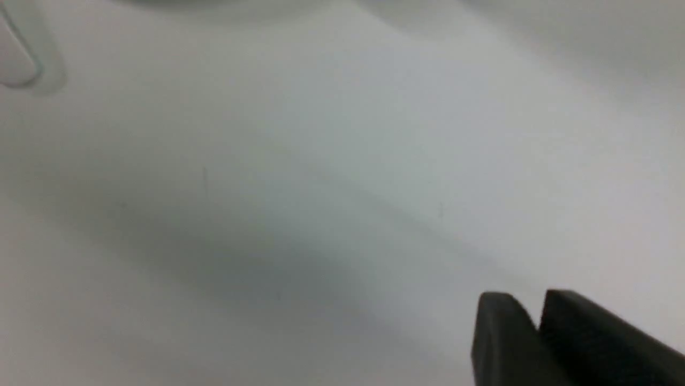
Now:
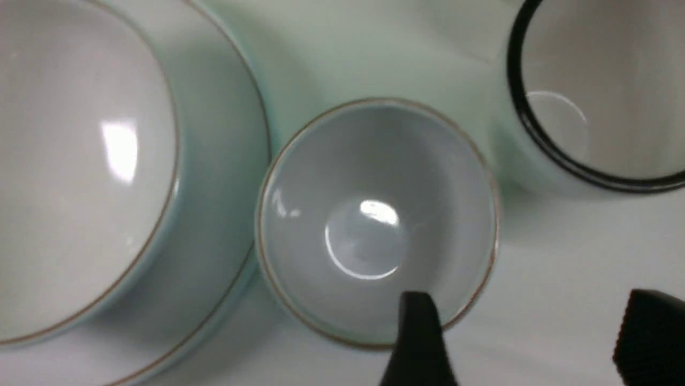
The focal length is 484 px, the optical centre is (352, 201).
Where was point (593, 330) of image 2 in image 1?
[603, 75]
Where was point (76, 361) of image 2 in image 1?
out of view
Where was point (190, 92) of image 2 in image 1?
out of view
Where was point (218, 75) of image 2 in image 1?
out of view
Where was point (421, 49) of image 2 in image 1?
out of view
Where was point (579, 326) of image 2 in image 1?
[593, 69]
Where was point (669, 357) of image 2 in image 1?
on the gripper
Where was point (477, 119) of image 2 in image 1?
out of view
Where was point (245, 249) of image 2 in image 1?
out of view
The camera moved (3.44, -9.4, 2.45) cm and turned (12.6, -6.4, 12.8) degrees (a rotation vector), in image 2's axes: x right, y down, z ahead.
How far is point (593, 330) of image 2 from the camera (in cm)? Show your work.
Same point in image 1: (603, 75)
Lens distortion: small
Corrected for the turn = (603, 75) rotated by (-12.6, 6.4, -12.8) degrees = (638, 120)
Disparity in y = 120 - 330 = -210 px
Pixels from centre = 120 - 201 = -81 px
Depth = (focal length × move down - pixels from centre × move ahead) / disparity = (484 × (-9.4) - (-81) × 2.45) / (-210) = (-4549.6 - (-198.45)) / (-210) = -4351.15 / (-210) = 20.7 cm
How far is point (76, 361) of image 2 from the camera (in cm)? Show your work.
Same point in image 1: out of view, so can't triangulate
Depth by eye ≈ 19.9 cm
